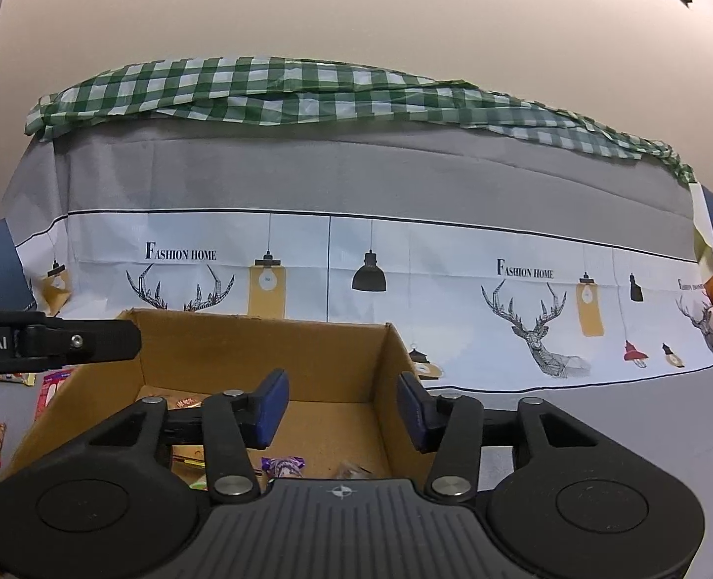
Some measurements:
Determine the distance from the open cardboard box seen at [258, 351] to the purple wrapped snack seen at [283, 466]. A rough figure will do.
12 centimeters
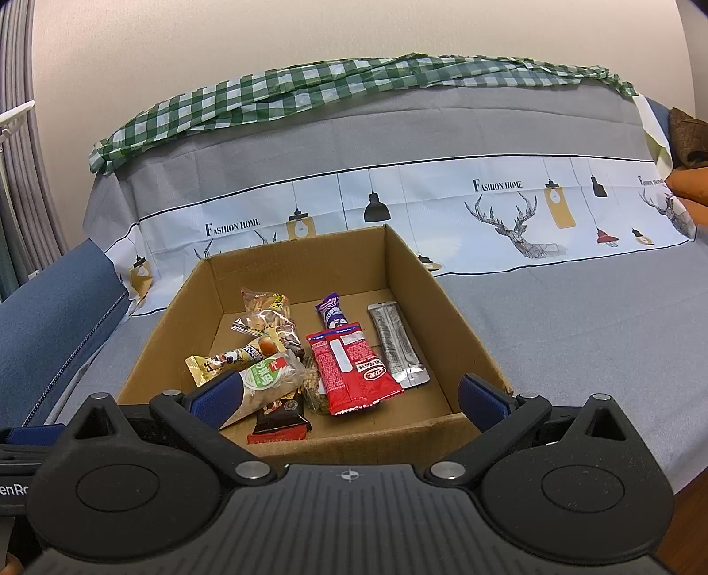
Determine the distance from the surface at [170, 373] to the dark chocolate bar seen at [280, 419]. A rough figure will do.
13 centimeters
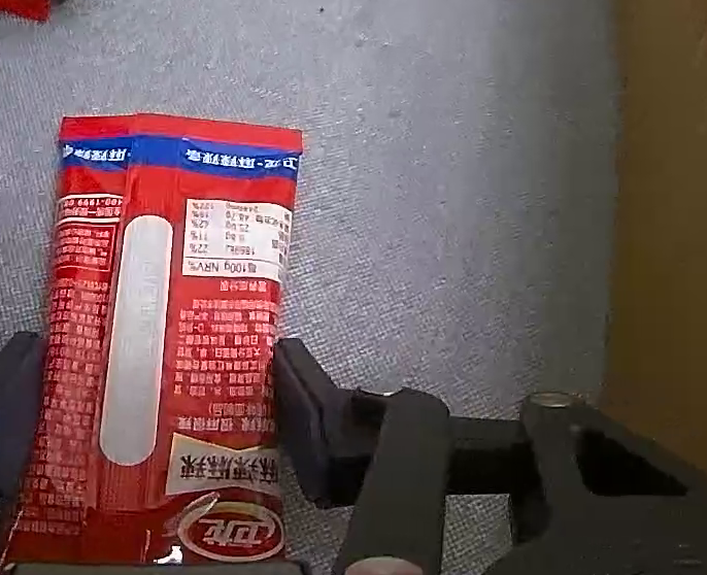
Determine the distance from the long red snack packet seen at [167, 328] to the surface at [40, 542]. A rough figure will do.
5 centimeters
